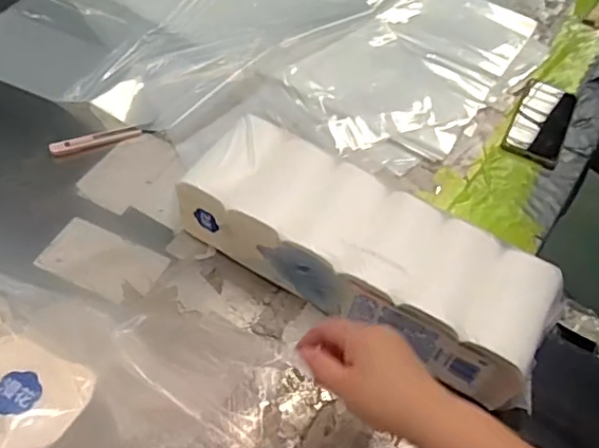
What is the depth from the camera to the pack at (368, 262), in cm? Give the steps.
Edges: (201, 156), (536, 351)
Real size across the view ≈ 40.8 cm
Apparent size = √((536 - 201)² + (351 - 156)²) = 388 px
Focal length ≈ 600 px
Distance from the camera = focal length × real size / apparent size = 600 × 40.8 / 388 = 63.1 cm
